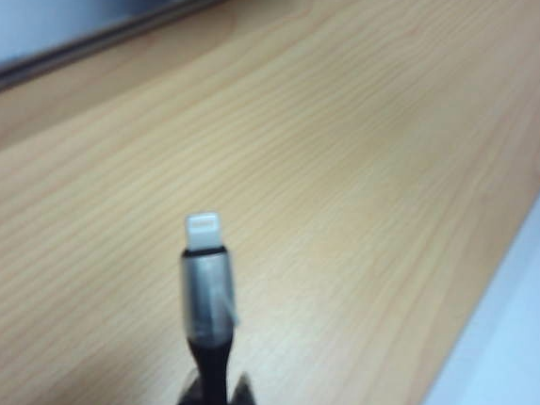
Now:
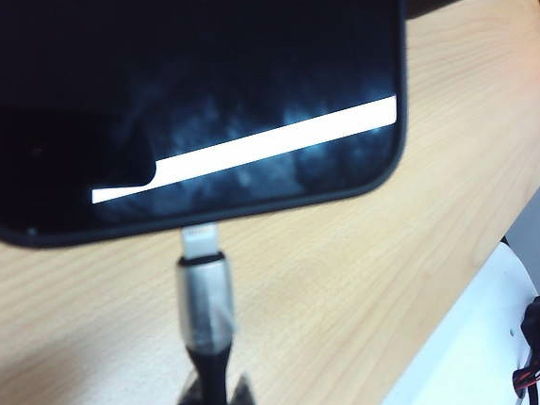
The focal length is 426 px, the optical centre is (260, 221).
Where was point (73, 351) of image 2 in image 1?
[128, 334]
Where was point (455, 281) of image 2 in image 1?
[521, 197]
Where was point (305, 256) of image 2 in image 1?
[342, 205]
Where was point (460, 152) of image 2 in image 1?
[497, 61]
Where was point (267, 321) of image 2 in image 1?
[314, 275]
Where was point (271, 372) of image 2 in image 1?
[330, 323]
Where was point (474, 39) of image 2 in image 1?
out of view
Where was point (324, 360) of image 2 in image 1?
[385, 303]
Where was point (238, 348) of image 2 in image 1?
[291, 304]
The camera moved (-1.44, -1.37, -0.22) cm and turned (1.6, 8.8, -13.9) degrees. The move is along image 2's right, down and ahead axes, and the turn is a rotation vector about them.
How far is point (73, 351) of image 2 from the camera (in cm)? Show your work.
Same point in image 1: (128, 334)
Lens distortion: small
Corrected for the turn = (128, 334) rotated by (-1.6, -8.8, 13.9) degrees = (24, 309)
Disparity in x = 24 - 73 = -49 px
Pixels from centre = 24 - 260 = -236 px
Depth = (focal length * move right - pixels from centre * move ahead) / disparity = (426 * (-1.44) - (-236) * (-0.22)) / (-49) = (-613.44 - 51.92) / (-49) = -665.36 / (-49) = 13.6 cm
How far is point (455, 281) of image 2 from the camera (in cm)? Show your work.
Same point in image 1: (521, 197)
Lens distortion: small
Corrected for the turn = (521, 197) rotated by (-1.6, -8.8, 13.9) degrees = (436, 261)
Disparity in y = 261 - 281 = -20 px
Pixels from centre = 261 - 221 = 40 px
Depth = (focal length * move down - pixels from centre * move ahead) / disparity = (426 * (-1.37) - 40 * (-0.22)) / (-20) = (-583.62 - (-8.8)) / (-20) = -574.82 / (-20) = 28.7 cm
